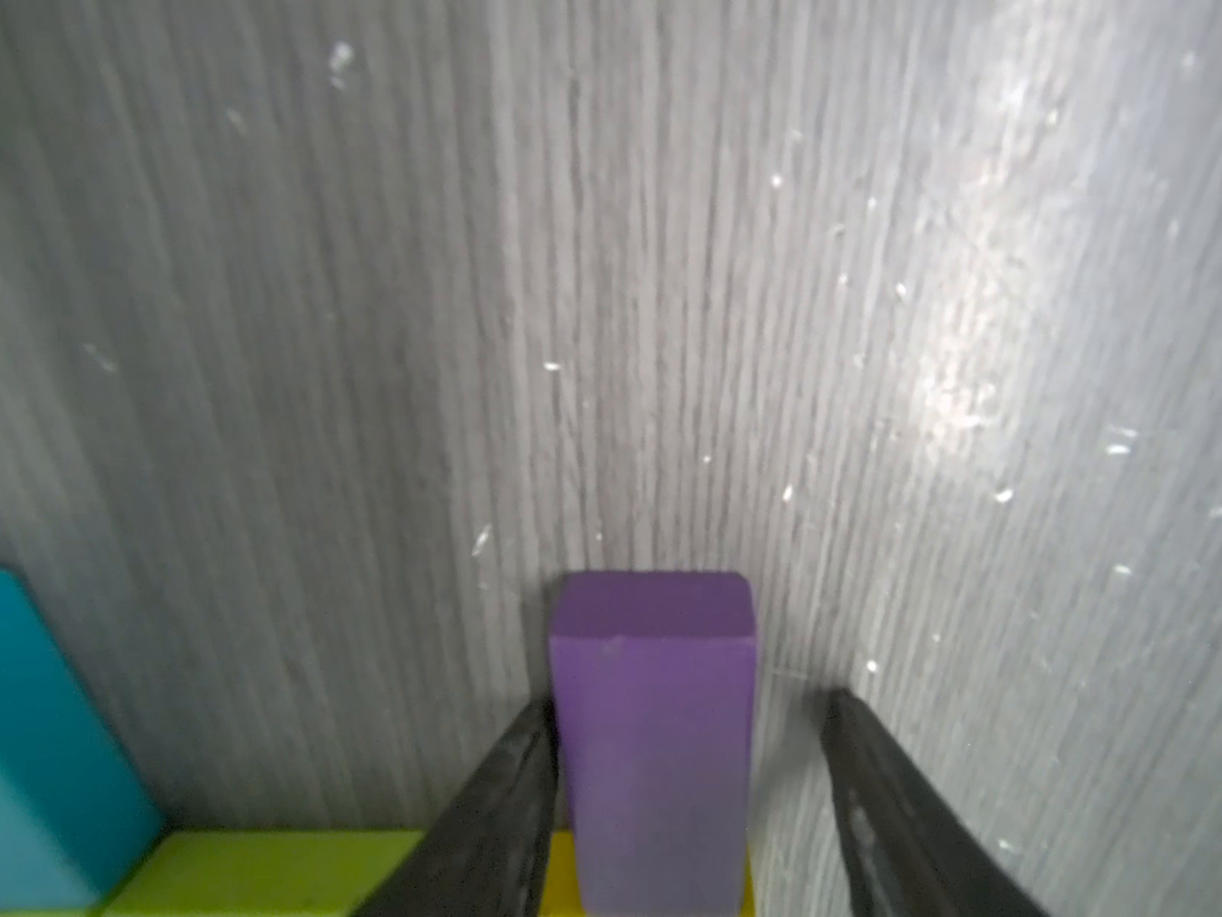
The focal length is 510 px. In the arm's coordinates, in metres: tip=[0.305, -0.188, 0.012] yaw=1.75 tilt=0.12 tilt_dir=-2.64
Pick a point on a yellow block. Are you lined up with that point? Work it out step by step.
Yellow block: at (562, 873)
Where the gripper would land: (685, 732)
Offset right in the picture ≈ -0.024 m
Offset up in the picture ≈ -0.025 m
Picture right, in the arm's axes = (cos(yaw), sin(yaw)) = (cos(1.75), sin(1.75)) = (-0.178, 0.984)
Picture up, in the arm's axes = (-sin(yaw), cos(yaw)) = (-0.984, -0.178)
Move = offset right * picture right + offset up * picture up = -0.024 * (-0.178, 0.984) + (-0.025) * (-0.984, -0.178) = (0.029, -0.019) m
Target = tip + move = (0.305, -0.188) + (0.029, -0.019) = (0.334, -0.207) m
Length of the move = sqrt(0.029^2 + (-0.019)^2) = 0.035 m
Lined up (within 0.02 m)? 0.035 >= 0.02, so no
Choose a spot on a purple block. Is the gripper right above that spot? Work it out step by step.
Purple block: at (654, 738)
Where the gripper would land: (685, 732)
Offset right in the picture ≈ -0.005 m
Offset up in the picture ≈ 0.014 m
Picture right, in the arm's axes = (cos(yaw), sin(yaw)) = (cos(1.75), sin(1.75)) = (-0.178, 0.984)
Picture up, in the arm's axes = (-sin(yaw), cos(yaw)) = (-0.984, -0.178)
Move = offset right * picture right + offset up * picture up = -0.005 * (-0.178, 0.984) + 0.014 * (-0.984, -0.178) = (-0.013, -0.007) m
Target = tip + move = (0.305, -0.188) + (-0.013, -0.007) = (0.292, -0.195) m
Length of the move = sqrt((-0.013)^2 + (-0.007)^2) = 0.015 m
Lined up (within 0.02 m)? 0.015 < 0.02, so yes
